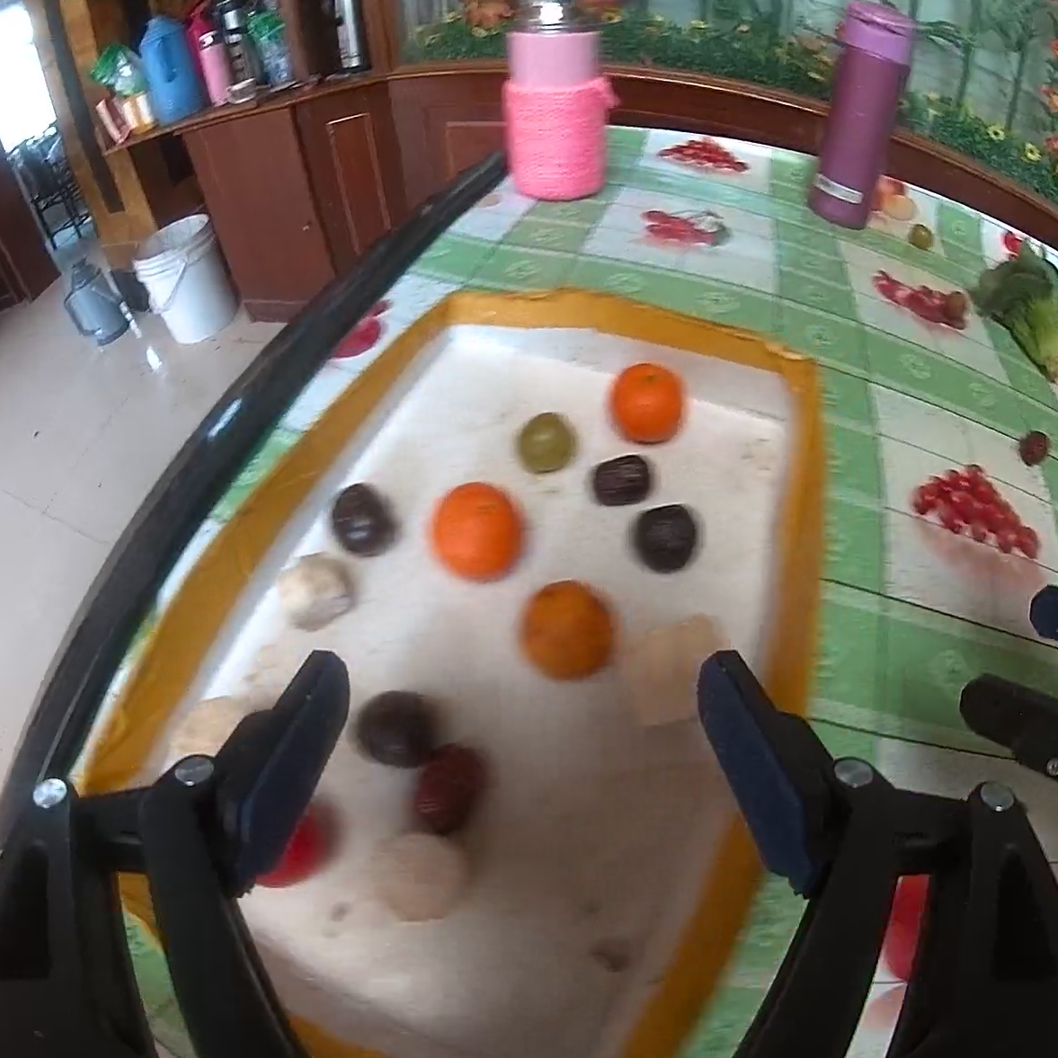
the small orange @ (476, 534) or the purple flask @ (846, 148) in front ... small orange
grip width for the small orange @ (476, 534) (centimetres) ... 3.1
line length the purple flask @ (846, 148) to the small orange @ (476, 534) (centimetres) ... 45.0
